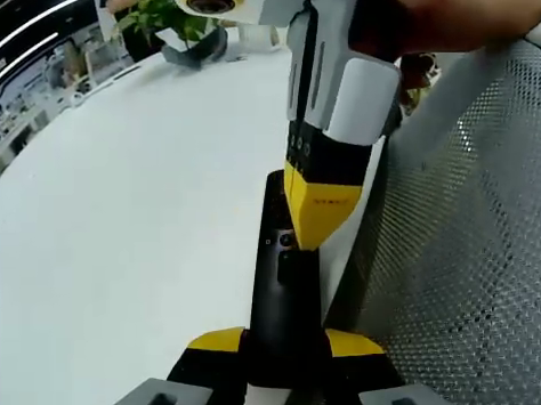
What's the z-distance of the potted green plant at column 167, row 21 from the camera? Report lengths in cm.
About 46.0 cm.

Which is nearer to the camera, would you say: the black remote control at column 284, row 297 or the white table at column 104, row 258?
The black remote control.

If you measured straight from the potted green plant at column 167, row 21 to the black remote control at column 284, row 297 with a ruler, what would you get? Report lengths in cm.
About 69.1 cm.

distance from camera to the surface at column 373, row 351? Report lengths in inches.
About 2.9 in.

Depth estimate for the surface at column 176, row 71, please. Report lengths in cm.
About 53.6 cm.

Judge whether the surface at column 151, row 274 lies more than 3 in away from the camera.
Yes.

